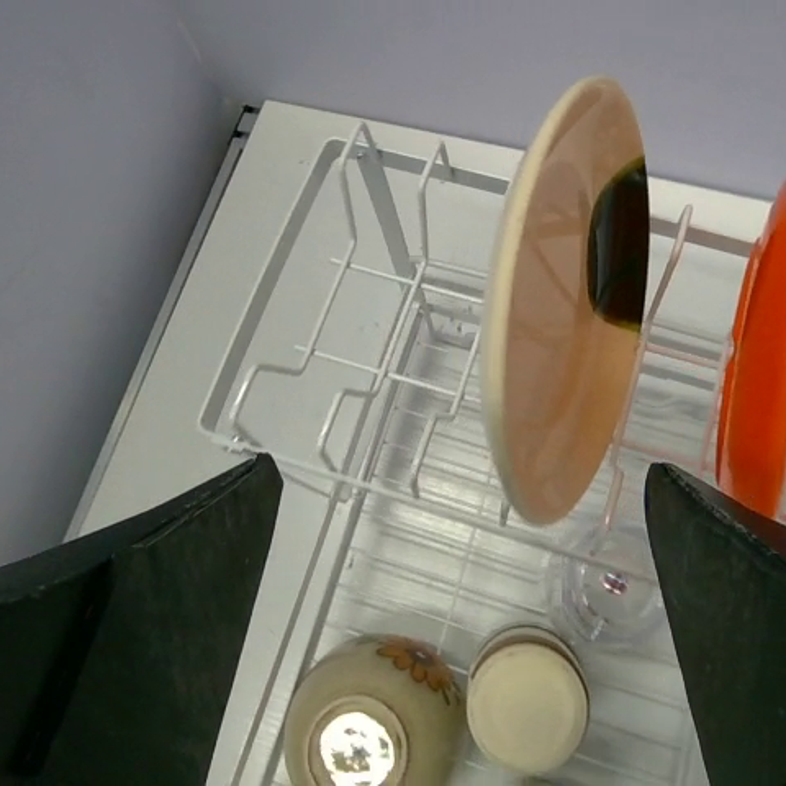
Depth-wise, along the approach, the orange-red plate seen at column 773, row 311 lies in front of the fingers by 41 millimeters.
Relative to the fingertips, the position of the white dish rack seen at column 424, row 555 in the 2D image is lower.
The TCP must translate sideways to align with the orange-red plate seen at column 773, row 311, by 79 millimeters right.
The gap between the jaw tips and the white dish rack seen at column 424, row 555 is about 359 millimeters.
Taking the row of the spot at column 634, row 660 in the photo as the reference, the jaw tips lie above it.
